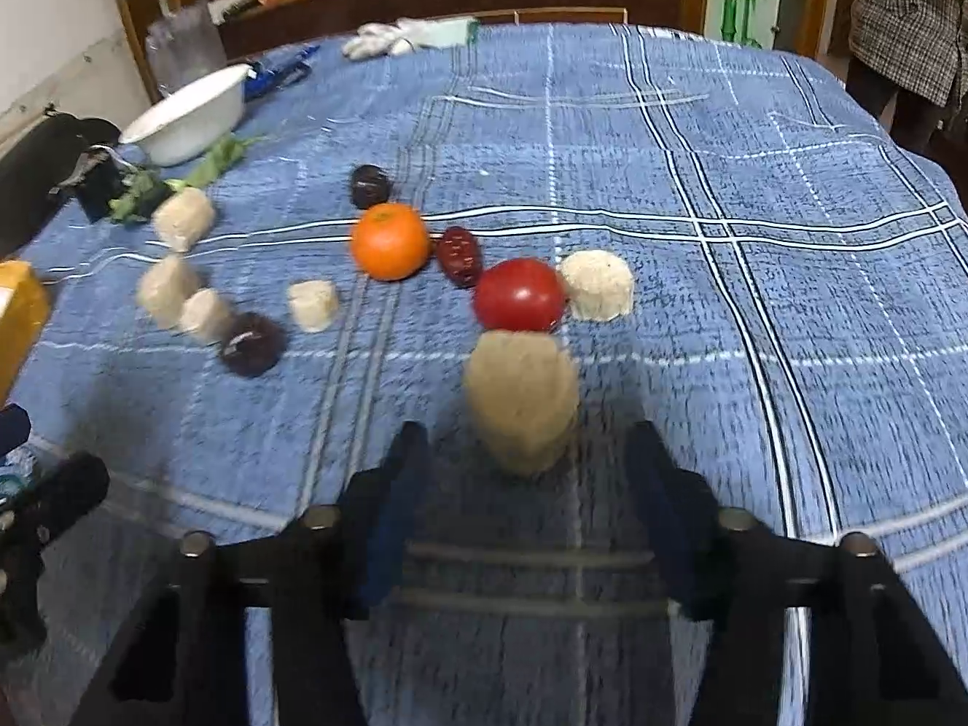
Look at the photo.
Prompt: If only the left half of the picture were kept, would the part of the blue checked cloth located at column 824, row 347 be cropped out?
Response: yes

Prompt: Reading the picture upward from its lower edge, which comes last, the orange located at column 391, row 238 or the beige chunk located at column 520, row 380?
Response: the orange

